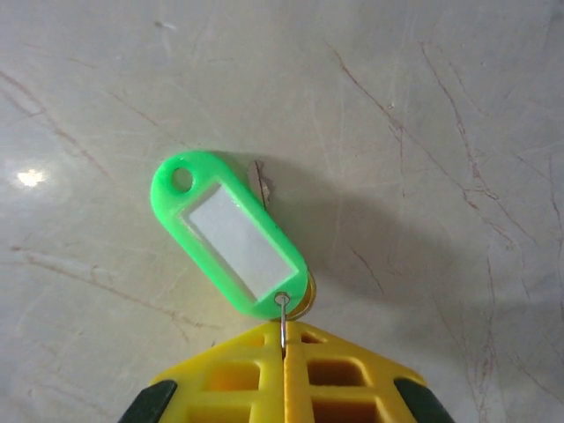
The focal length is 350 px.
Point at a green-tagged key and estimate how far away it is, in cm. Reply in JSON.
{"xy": [233, 236], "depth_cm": 8.6}
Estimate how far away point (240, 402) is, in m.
0.059
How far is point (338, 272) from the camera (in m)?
0.101
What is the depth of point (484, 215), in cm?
10.1
